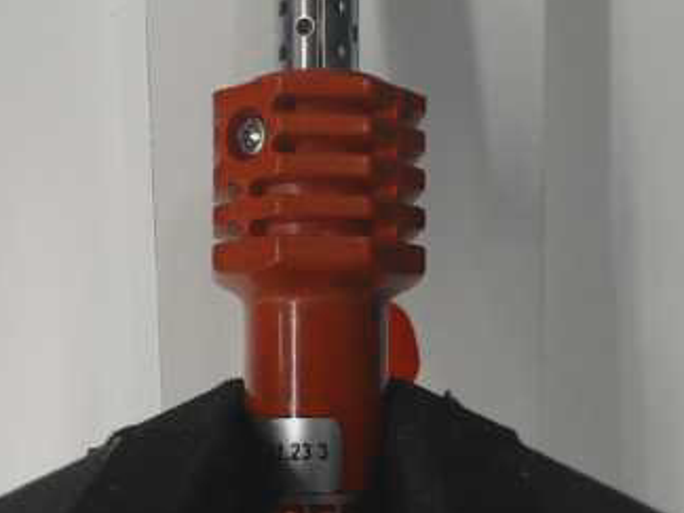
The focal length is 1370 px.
**Question:** What depth does the camera see the spot at pixel <309, 452> at? (Unit: millimeters)
**Answer:** about 147 mm

**Question:** What depth does the camera see the spot at pixel <267, 216> at? (Unit: millimeters)
**Answer:** about 149 mm

**Question:** What depth does the camera see the spot at pixel <355, 24> at? (Unit: millimeters)
**Answer:** about 160 mm

**Question:** What depth does the camera see the spot at pixel <70, 138> at? (Unit: millimeters)
**Answer:** about 208 mm

**Question:** What depth does the camera see the spot at pixel <520, 412> at? (Unit: millimeters)
**Answer:** about 202 mm

